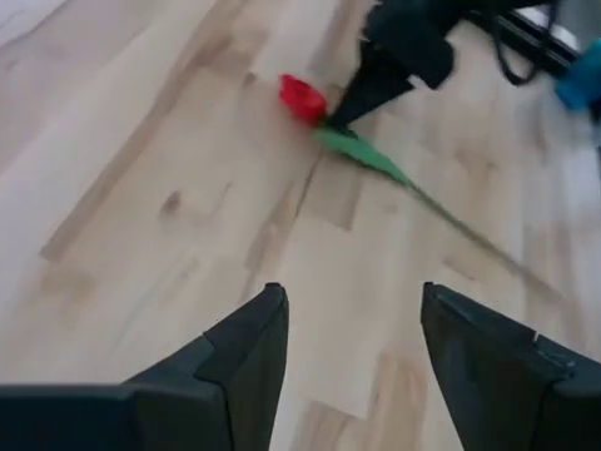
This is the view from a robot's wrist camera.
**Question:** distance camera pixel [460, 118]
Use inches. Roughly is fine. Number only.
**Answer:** 18

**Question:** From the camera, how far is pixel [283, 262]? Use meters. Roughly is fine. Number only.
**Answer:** 0.29

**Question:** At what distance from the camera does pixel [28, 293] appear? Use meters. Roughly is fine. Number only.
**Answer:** 0.22

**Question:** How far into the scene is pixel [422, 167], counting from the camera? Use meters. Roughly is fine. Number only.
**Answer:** 0.39

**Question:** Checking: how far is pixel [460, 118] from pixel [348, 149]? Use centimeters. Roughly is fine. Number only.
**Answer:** 18

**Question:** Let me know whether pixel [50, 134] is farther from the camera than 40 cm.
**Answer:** no

